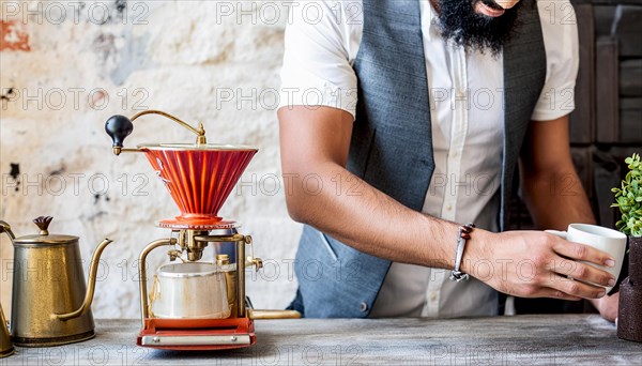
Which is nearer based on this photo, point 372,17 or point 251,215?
point 372,17

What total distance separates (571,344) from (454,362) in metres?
0.23

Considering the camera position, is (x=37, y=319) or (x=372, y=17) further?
(x=372, y=17)

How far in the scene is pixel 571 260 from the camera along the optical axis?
43.4 inches

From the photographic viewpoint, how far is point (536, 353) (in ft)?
3.59

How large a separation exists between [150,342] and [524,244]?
567mm

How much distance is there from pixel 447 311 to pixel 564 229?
0.31 metres

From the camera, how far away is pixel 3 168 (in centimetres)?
177

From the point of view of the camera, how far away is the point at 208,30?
178 cm

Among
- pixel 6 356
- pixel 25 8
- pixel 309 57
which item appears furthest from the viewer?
pixel 25 8

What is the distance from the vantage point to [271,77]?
71.0 inches

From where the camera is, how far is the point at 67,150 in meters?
1.77

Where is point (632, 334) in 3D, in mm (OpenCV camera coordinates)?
(481, 233, 1158)

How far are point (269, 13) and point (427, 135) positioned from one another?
0.57 meters

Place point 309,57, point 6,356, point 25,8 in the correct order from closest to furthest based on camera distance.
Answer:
point 6,356
point 309,57
point 25,8

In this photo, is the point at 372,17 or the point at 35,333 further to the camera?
the point at 372,17

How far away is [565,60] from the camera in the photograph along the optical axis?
161 cm

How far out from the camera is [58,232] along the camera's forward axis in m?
1.78

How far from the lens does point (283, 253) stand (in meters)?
1.84

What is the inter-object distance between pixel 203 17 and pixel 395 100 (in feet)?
1.92

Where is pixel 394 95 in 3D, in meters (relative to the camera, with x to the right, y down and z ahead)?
(0.14, -0.17, 1.44)

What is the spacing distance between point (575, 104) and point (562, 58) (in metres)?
0.22

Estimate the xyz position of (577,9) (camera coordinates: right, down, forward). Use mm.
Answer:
(610, -414, 1789)
